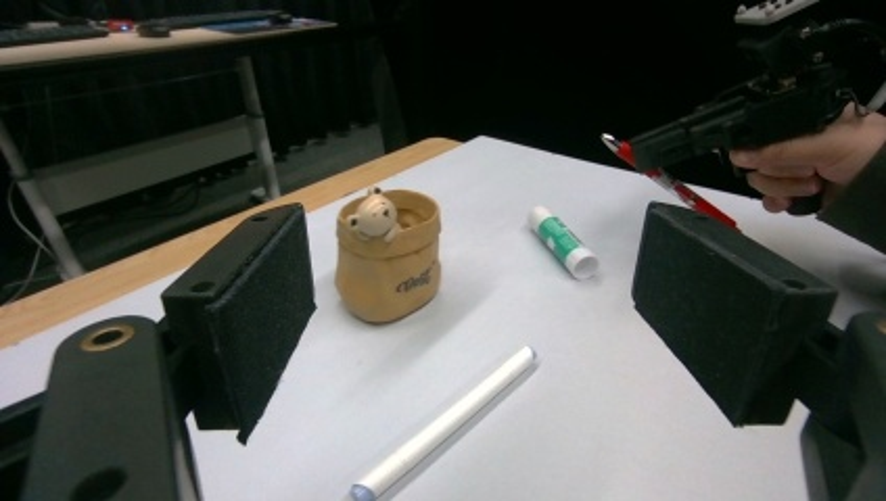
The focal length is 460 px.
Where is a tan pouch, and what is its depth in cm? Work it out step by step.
Location: (385, 270)
Edge pixels: (339, 256), (437, 256)
Span in pixels = 437 - 339 = 98 px
True span ~ 7.3 cm
Distance = focal length * true span / span in pixels = 460 * 7.3 / 98 = 34.3 cm
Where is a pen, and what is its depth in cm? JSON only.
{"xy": [619, 147], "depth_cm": 37.2}
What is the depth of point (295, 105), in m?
2.394
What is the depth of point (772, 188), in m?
0.356
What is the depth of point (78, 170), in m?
1.437
